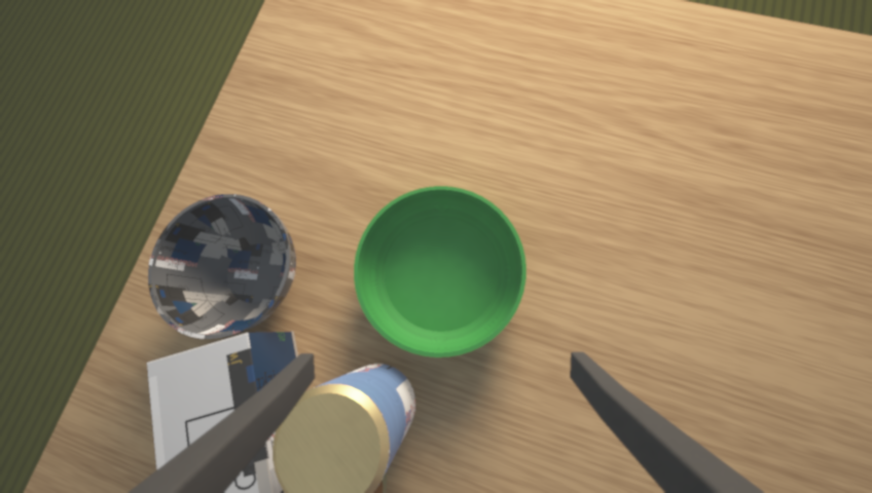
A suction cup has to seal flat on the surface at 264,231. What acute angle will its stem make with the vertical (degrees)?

52

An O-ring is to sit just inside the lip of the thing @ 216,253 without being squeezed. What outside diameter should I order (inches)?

4

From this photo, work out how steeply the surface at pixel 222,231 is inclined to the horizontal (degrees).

56

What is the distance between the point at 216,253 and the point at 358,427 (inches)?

9

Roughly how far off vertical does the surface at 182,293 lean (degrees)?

25

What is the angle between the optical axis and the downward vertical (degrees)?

13

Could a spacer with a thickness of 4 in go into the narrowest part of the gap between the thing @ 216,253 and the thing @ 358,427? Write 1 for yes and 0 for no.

0

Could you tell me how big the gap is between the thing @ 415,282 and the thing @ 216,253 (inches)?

2

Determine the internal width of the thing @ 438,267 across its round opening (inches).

5

